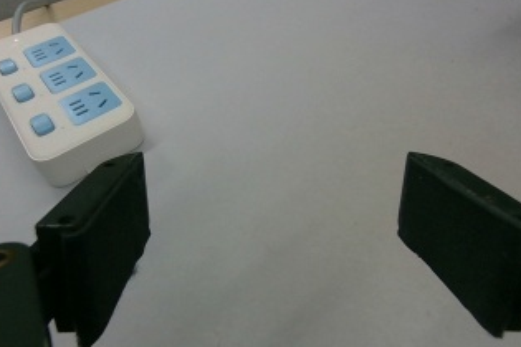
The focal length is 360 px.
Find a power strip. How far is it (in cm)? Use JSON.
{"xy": [70, 111], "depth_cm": 23.9}
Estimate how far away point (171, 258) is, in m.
0.20
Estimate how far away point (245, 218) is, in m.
0.21
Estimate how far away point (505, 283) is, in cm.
7.0
